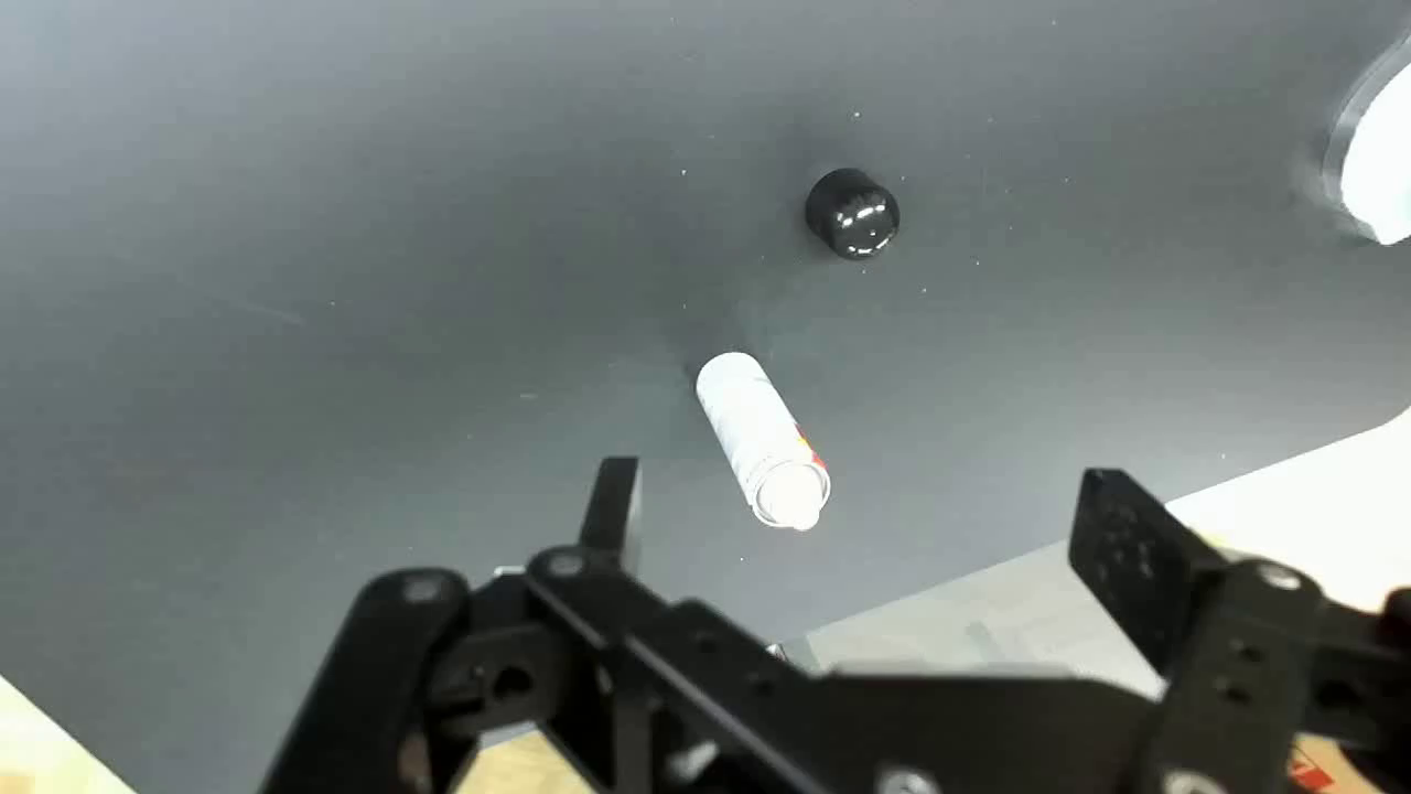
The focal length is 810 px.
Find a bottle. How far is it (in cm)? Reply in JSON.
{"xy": [781, 472], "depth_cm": 49.3}
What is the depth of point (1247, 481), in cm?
97.8
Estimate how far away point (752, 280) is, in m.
0.580
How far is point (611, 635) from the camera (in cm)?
9.7
